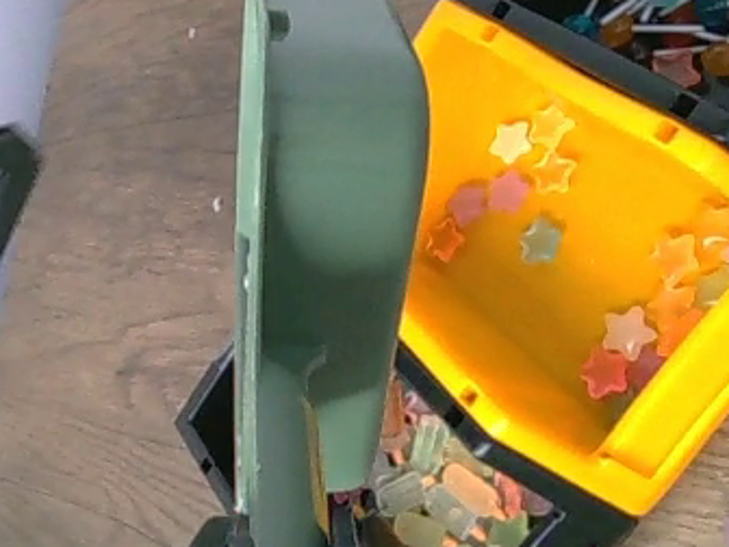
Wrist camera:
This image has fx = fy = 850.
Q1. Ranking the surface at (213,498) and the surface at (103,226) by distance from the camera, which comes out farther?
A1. surface at (103,226)

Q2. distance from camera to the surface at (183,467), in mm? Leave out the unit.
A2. 532

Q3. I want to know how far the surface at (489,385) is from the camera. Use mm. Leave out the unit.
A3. 320

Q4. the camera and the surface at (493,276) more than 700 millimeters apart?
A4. nope

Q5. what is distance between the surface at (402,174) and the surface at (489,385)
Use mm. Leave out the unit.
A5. 222

